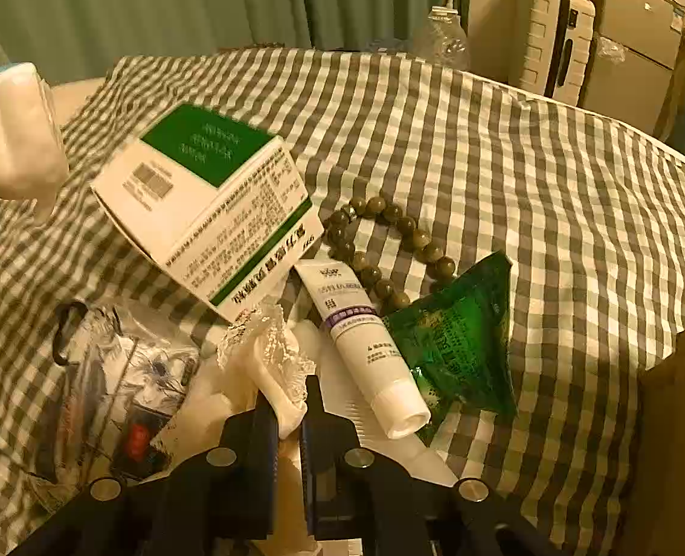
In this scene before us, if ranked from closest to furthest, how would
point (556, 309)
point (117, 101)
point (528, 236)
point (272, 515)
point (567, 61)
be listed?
point (272, 515), point (556, 309), point (528, 236), point (117, 101), point (567, 61)

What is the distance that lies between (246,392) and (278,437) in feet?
0.083

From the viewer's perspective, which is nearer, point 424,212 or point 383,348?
point 383,348

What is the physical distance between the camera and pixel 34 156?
0.072 metres

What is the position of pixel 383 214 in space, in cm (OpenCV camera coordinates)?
(2.6, -3.9, 22.9)

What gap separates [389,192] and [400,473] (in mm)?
191

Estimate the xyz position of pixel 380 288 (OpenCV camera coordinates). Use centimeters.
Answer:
(2.1, 0.6, 20.3)

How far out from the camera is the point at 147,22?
804 mm

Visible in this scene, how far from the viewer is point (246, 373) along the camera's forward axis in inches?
4.28

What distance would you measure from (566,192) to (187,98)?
13.62 inches

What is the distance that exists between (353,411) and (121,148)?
0.312m

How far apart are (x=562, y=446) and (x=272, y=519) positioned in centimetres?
15.2

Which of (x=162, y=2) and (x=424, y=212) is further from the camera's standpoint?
(x=162, y=2)

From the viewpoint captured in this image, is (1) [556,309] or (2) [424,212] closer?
(1) [556,309]

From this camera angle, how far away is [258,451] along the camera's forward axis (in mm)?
79

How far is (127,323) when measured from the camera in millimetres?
164

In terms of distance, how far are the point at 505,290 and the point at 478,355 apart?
28 mm

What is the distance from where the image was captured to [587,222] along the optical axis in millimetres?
221

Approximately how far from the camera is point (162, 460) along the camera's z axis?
0.147 meters

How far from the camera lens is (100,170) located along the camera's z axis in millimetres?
280

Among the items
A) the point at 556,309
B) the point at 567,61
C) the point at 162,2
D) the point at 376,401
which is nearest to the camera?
the point at 376,401

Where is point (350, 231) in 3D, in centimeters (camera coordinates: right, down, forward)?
(0.5, -2.8, 22.8)

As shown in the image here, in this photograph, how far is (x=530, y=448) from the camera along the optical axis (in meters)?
0.149
